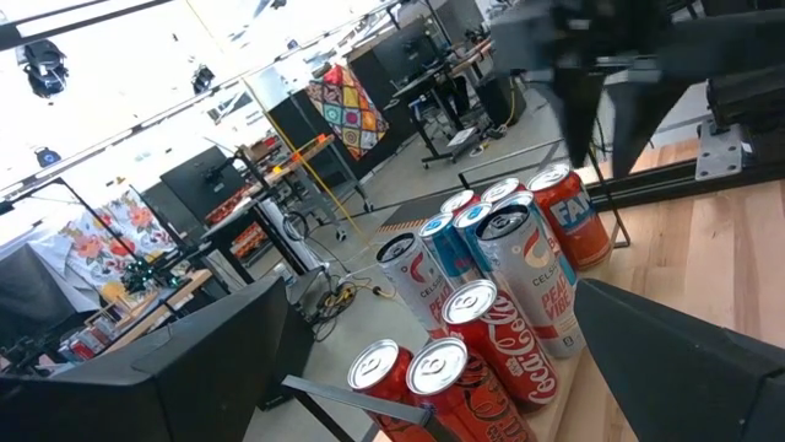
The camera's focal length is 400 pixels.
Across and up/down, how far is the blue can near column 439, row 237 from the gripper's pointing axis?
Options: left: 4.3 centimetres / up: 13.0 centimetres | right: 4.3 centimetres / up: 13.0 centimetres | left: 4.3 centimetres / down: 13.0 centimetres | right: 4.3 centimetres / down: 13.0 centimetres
right: 4.3 centimetres / down: 13.0 centimetres
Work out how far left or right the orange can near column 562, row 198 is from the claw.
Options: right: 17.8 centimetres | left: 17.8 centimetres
right: 17.8 centimetres
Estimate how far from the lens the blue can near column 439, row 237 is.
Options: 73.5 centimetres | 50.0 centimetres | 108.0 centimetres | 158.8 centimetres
50.0 centimetres
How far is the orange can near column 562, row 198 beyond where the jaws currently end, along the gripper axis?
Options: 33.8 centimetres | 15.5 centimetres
33.8 centimetres
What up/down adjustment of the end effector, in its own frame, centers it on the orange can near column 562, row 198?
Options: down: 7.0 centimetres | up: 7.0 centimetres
down: 7.0 centimetres
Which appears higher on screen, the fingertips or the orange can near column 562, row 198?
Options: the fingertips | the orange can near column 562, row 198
the orange can near column 562, row 198
